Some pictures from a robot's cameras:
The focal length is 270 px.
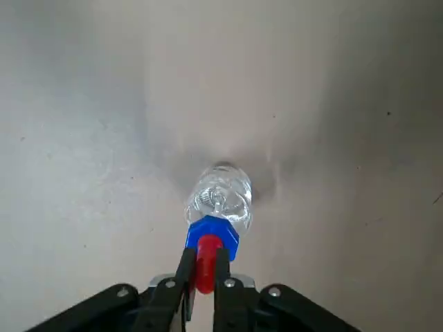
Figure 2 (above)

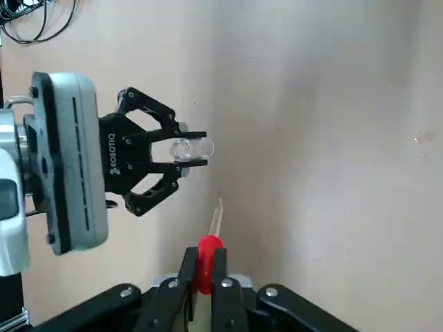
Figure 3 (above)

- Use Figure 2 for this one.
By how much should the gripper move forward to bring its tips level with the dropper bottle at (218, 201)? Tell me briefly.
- Approximately 5.8 cm.
